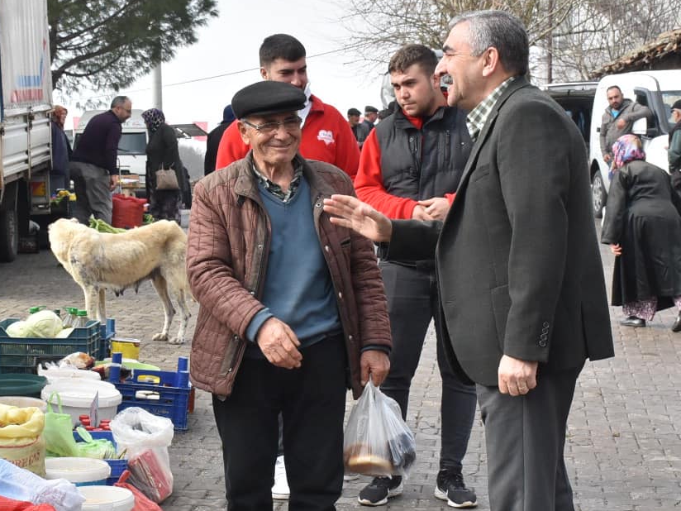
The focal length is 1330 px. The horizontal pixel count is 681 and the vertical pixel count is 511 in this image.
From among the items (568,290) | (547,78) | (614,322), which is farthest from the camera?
(547,78)

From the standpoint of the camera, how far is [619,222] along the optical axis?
1249 centimetres

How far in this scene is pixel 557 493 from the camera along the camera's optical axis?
463 cm

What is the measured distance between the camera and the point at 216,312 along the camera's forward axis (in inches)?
183

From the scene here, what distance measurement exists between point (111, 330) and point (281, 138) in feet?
17.1

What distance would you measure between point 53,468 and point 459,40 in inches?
110

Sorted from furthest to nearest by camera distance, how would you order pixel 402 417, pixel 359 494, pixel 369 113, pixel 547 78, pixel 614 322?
pixel 547 78
pixel 369 113
pixel 614 322
pixel 359 494
pixel 402 417

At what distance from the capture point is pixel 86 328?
28.6 ft

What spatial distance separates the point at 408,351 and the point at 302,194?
6.14 ft

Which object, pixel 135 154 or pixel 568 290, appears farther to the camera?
pixel 135 154

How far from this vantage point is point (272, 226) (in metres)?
4.79

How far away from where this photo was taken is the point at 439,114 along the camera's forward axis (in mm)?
6480

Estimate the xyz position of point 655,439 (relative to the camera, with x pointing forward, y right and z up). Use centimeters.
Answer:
(863, 201, -117)

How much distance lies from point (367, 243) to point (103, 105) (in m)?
32.7

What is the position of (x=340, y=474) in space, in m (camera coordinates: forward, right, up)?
(4.89, 0.00, -0.80)

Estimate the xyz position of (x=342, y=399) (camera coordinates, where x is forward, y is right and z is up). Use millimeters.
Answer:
(4941, 7, -536)

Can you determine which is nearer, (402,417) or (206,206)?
(206,206)

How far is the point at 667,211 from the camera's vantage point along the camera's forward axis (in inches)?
489

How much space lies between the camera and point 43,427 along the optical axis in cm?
573

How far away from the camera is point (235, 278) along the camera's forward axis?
15.5 ft

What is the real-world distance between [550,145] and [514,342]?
64cm

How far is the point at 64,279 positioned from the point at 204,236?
449 inches

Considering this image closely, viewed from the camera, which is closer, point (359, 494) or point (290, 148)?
point (290, 148)
